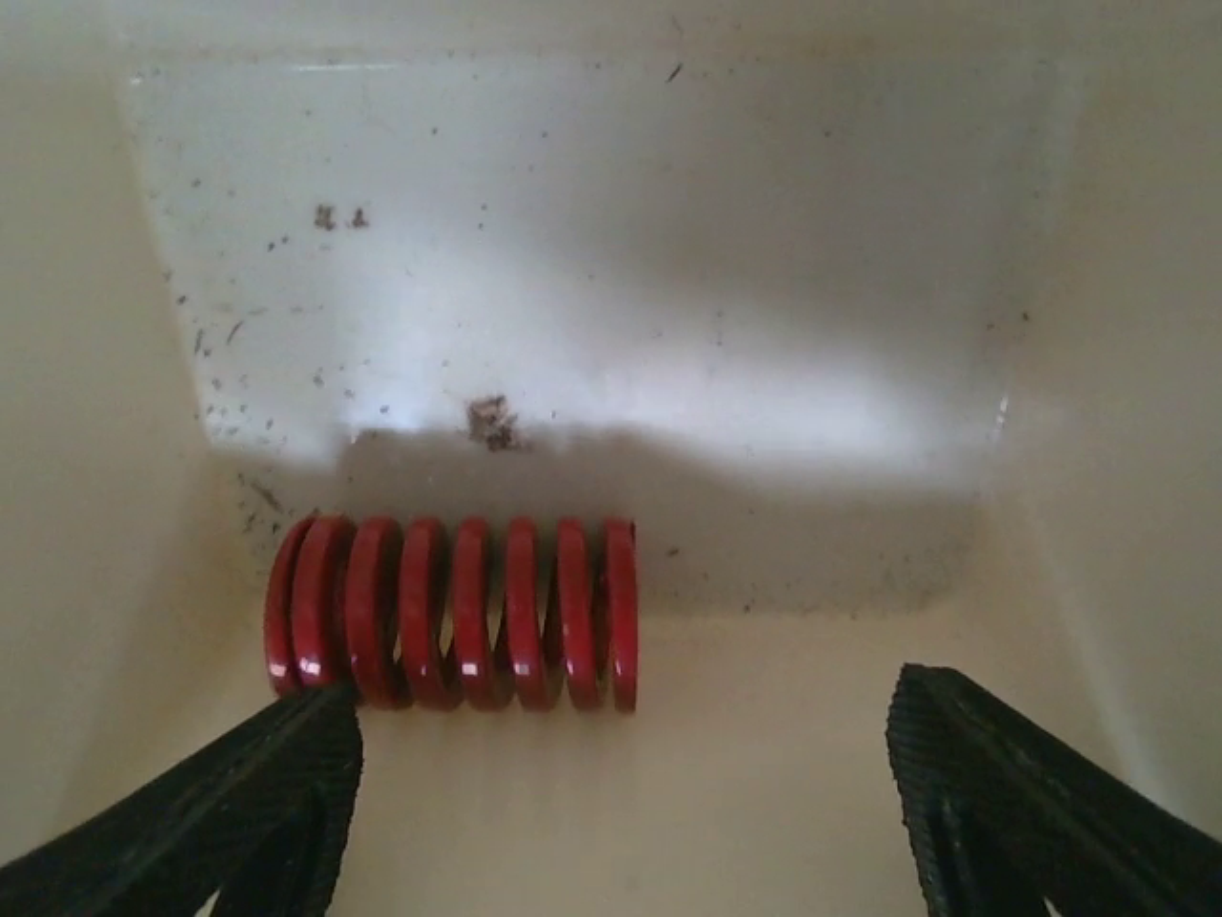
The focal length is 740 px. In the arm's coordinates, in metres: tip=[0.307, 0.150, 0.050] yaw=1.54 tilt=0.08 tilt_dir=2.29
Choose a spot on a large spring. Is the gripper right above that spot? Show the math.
Large spring: pixel (455, 612)
Going straight down, the gripper lands at: (606, 618)
Gap right in the image ≈ -0.023 m
Gap up in the image ≈ -0.001 m
Image right, in the arm's axes = (cos(yaw), sin(yaw)) = (cos(1.54), sin(1.54)) = (0.031, 1.000)
Image up, in the arm's axes = (-sin(yaw), cos(yaw)) = (-1.000, 0.031)
Move = gap right × image right + gap up × image up = -0.023 × (0.031, 1.000) + (-0.001) × (-1.000, 0.031) = (0.000, -0.023) m
New position = tip + move = (0.307, 0.150) + (0.000, -0.023) = (0.307, 0.127) m
Distance to move = √(0.000² + (-0.023)²) = 0.023 m
Lined up (within 0.02 m)? 0.023 ≥ 0.02, so no
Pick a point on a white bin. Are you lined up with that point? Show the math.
White bin: pixel (575, 230)
Going straight down, the gripper lands at: (606, 618)
Gap right in the image ≈ -0.003 m
Gap up in the image ≈ 0.055 m
Image right, in the arm's axes = (cos(yaw), sin(yaw)) = (cos(1.54), sin(1.54)) = (0.031, 1.000)
Image up, in the arm's axes = (-sin(yaw), cos(yaw)) = (-1.000, 0.031)
Move = gap right × image right + gap up × image up = -0.003 × (0.031, 1.000) + 0.055 × (-1.000, 0.031) = (-0.055, -0.001) m
New position = tip + move = (0.307, 0.150) + (-0.055, -0.001) = (0.252, 0.149) m
Distance to move = √((-0.055)² + (-0.001)²) = 0.055 m
Lined up (within 0.02 m)? 0.055 ≥ 0.02, so no
